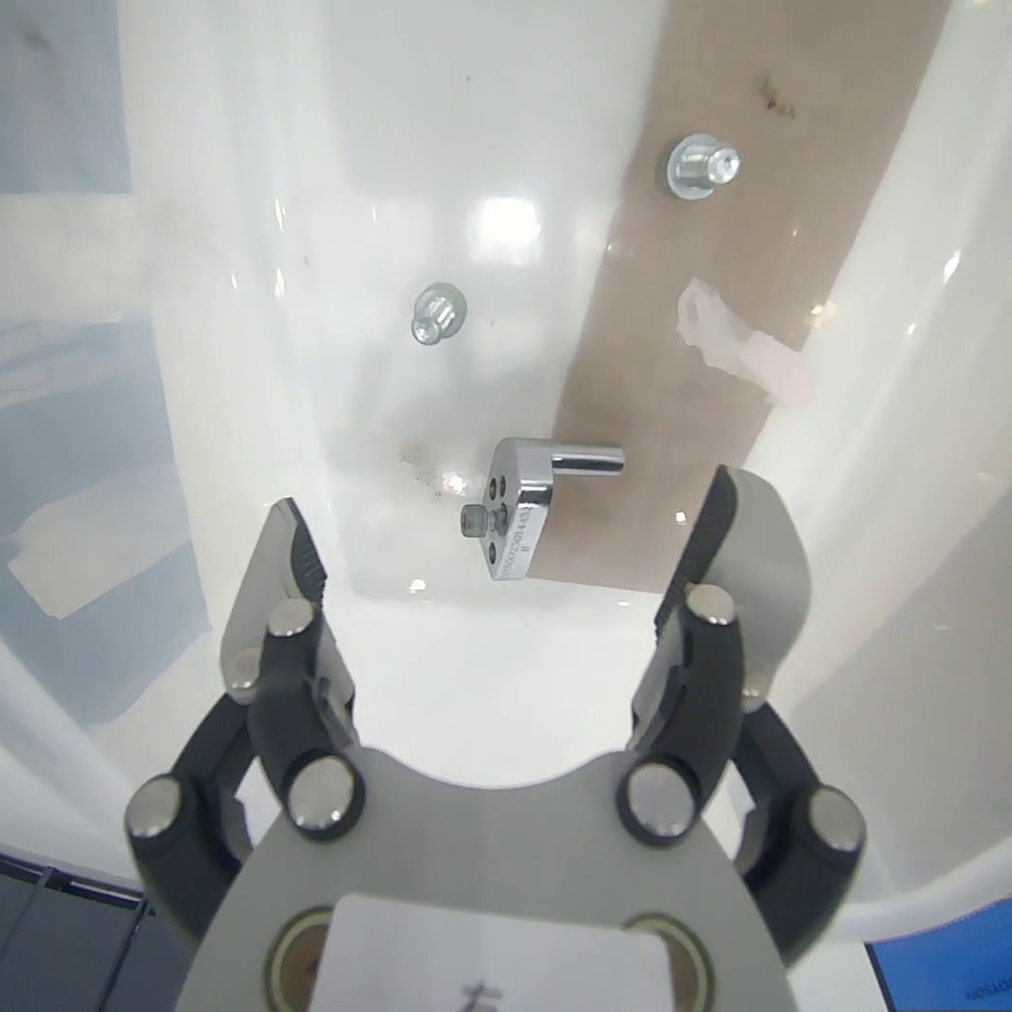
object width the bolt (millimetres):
13
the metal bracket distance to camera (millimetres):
126
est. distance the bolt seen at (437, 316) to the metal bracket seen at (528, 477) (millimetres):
48
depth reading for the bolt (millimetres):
117
